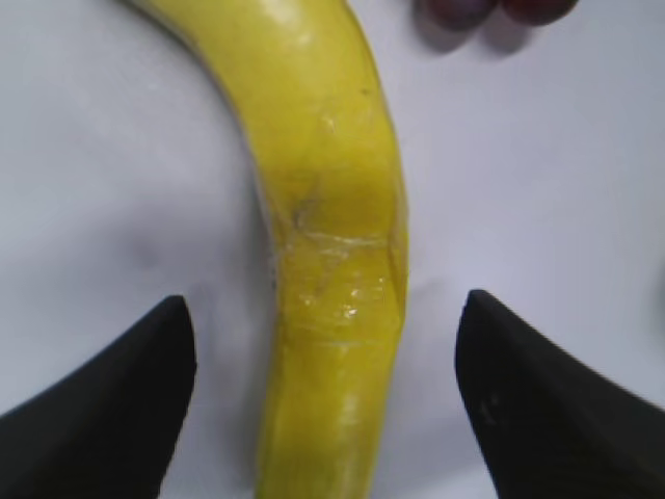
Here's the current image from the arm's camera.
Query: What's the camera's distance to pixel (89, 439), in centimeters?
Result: About 7.0 cm.
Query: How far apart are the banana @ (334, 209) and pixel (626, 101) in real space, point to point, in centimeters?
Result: About 9.3 cm.
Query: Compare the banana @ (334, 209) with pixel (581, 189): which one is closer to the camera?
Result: The banana @ (334, 209).
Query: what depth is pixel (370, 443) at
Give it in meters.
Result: About 0.124 m.
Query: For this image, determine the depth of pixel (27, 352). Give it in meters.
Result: About 0.136 m.
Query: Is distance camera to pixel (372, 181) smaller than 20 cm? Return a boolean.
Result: True
